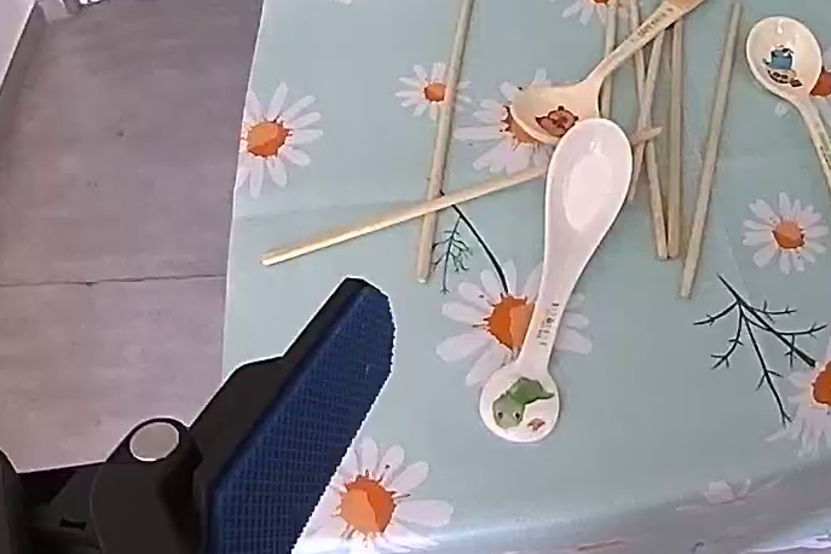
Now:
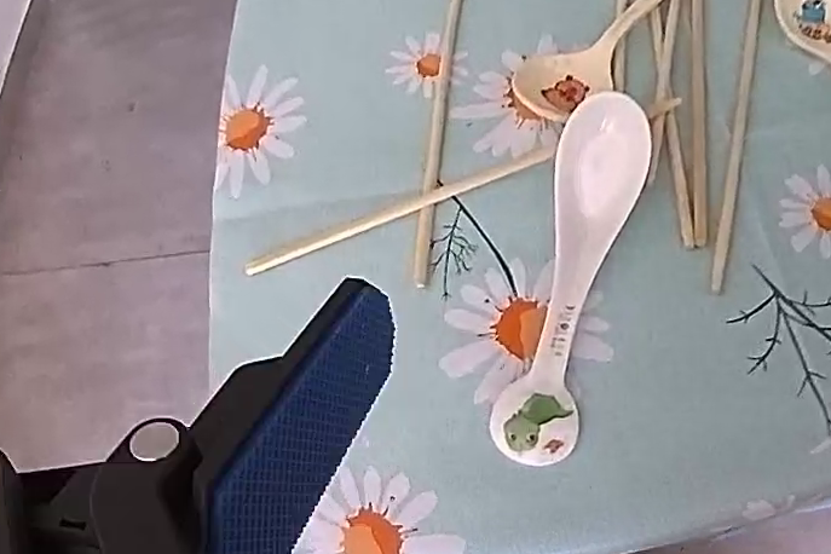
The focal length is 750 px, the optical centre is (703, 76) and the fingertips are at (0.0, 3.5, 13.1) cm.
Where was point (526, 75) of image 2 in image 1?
[522, 104]
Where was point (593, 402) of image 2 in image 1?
[572, 388]
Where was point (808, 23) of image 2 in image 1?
[776, 69]
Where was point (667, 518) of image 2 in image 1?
[636, 493]
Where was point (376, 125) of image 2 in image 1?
[385, 141]
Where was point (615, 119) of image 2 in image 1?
[601, 142]
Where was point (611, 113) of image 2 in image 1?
[598, 137]
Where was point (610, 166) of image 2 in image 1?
[595, 185]
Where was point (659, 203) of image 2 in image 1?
[637, 220]
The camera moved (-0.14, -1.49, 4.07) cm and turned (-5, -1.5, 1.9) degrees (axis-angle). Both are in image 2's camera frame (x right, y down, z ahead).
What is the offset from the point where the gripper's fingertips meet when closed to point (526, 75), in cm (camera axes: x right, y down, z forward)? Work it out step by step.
In image 1: (522, 104)
Lens distortion: small
Corrected for the turn = (522, 104) rotated by (5, 1.5, -1.9) degrees = (543, 44)
Parallax in y = 44 − 75 = -31 px
Pixels from centre = 44 − 76 = -32 px
Depth = (focal length × move down − pixels from centre × move ahead) ÷ parallax = (750 × (-1.49) − (-32) × 4.07) ÷ (-31) = (-1117.5 − (-130.24)) ÷ (-31) = -987.26 ÷ (-31) = 31.8 cm
Right of the camera ≈ -7.7 cm
Down from the camera ≈ 0.0 cm
From the fingertips = (right, down, depth) − fingertips = (-7.7, 0.0, 31.8) − (0.0, 3.5, 13.1) = (-7.7, -3.5, 18.7) cm
Is that point where the fingertips would close? no
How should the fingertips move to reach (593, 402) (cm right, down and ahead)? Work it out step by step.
In image 1: (572, 388)
Lens distortion: significant, but it mostly cancels in the depth
Corrected for the turn = (572, 388) rotated by (5, 1.5, -1.9) degrees = (605, 316)
Parallax in y = 316 − 402 = -86 px
Pixels from centre = 316 − 76 = 240 px
Depth = (focal length × move down − pixels from centre × move ahead) ÷ parallax = (750 × (-1.49) − 240 × 4.07) ÷ (-86) = (-1117.5 − 976.8) ÷ (-86) = -2094.3 ÷ (-86) = 24.4 cm
Right of the camera ≈ -3.9 cm
Down from the camera ≈ 11.5 cm
From the fingertips = (right, down, depth) − fingertips = (-3.9, 11.5, 24.4) − (0.0, 3.5, 13.1) = (-3.9, 8.0, 11.3) cm
Is that point where the fingertips would close? no
